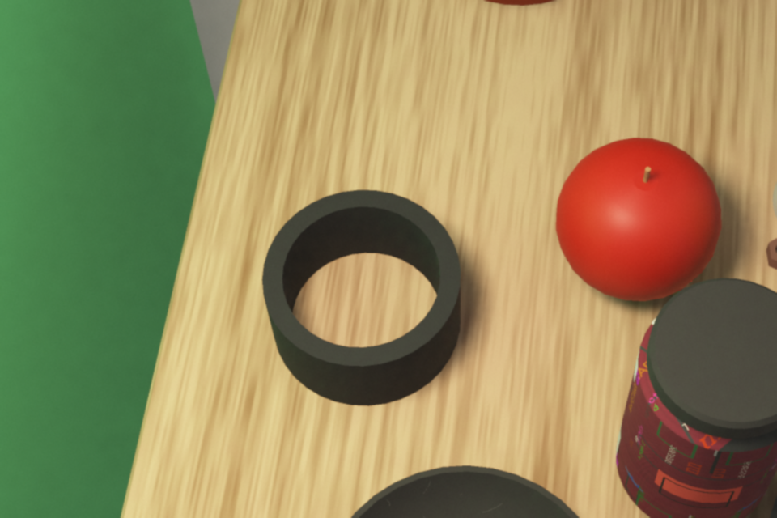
**Question:** Find the distance between pixel [759, 394] and the camera. I need it in millimetres.
**Answer:** 615

**Question:** Could you estimate how far the jar at [703, 404] is from the camera, in millimetres?
**Answer:** 614

**Question:** Tell me how far into the scene pixel [125, 57] sits, measured from the camera. I need it in millimetres.
**Answer:** 1194

**Question:** Assess if pixel [30, 207] is at a larger distance from the camera than pixel [706, 375]. Reply YES or NO.
**Answer:** YES.

**Question:** Is distance camera to pixel [712, 422] smaller than 890mm? Reply YES or NO.
**Answer:** YES.

**Question:** Can you tell me whether pixel [745, 380] or pixel [728, 270] is closer to the camera?
**Answer:** pixel [745, 380]

